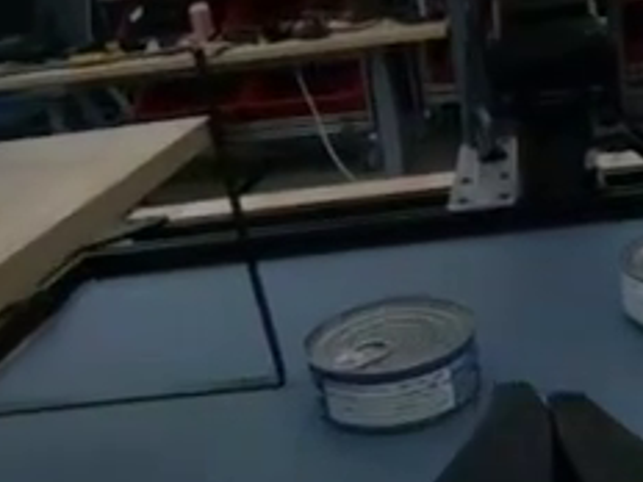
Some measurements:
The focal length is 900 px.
Query: Is the distance from the camera to the spot at pixel 131,150 greater than the distance to the spot at pixel 106,405? Reply YES or NO.
Result: NO
Query: How far is the spot at pixel 92,408 from me, looking through this camera? In inches, please. Digits only.
Result: 19.7
Query: Would you say the spot at pixel 228,278 sits under 10 inches away from the camera? Reply YES or NO.
Result: NO
Query: Which is further off, the spot at pixel 178,344 or the spot at pixel 558,469?
Result: spot at pixel 178,344
